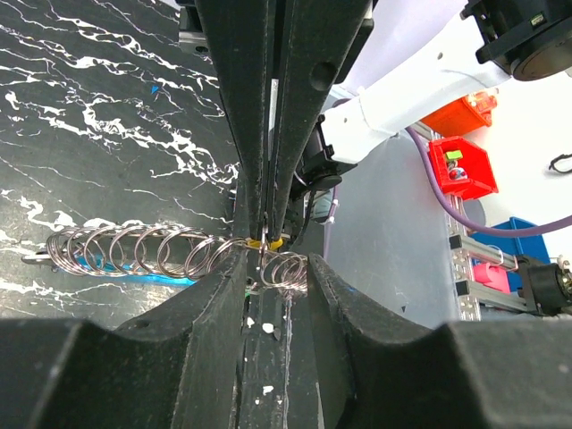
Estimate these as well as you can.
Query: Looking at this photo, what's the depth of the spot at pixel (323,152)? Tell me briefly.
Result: Close to 43.9 cm.
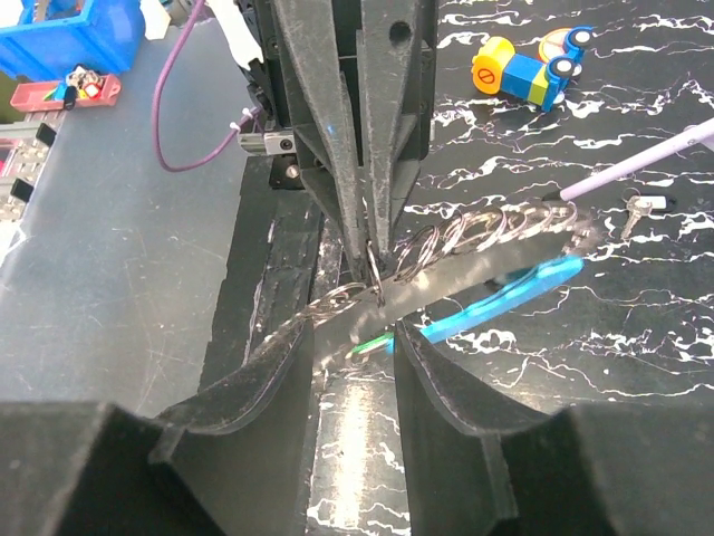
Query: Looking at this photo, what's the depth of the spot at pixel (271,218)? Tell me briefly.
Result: Close to 58.3 cm.
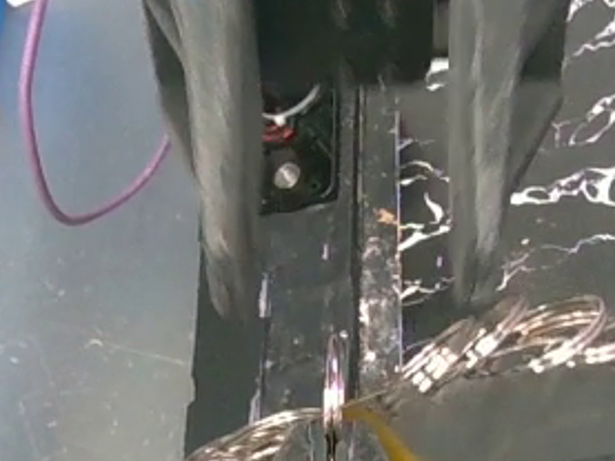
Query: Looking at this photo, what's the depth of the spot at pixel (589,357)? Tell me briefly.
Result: Close to 13.7 cm.
